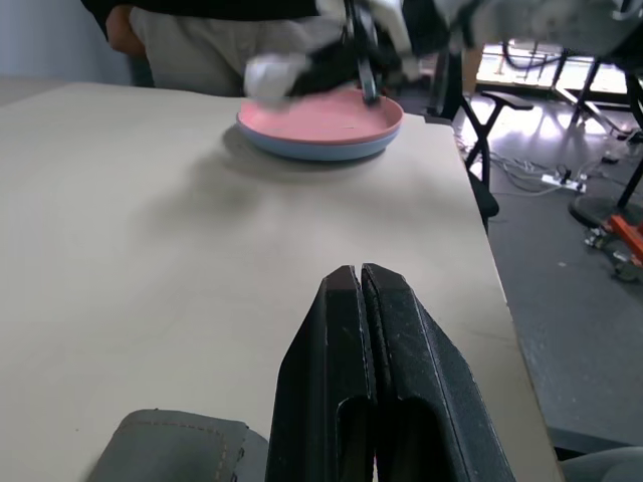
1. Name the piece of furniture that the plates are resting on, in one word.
Table
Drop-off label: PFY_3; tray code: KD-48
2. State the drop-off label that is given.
The drop-off label is PFY_3.
3. How far away from the viewer does the spot at pixel (219, 436) sit? Roughly is fine.
6 inches
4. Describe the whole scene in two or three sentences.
A black gripper points out over a pale table, with a pink plate stacked on a blue one near the far edge. A blurry robot arm reaches over the plates, and a person stands behind the table. To the right, a grey floor with cables and chair parts can be seen.
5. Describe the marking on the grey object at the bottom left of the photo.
It has a line of reddish-brown stitching on it.
6. Which one is more in the foreground, the spot at pixel (144, 235) or the blue plate @ (301, 145)?
the spot at pixel (144, 235)
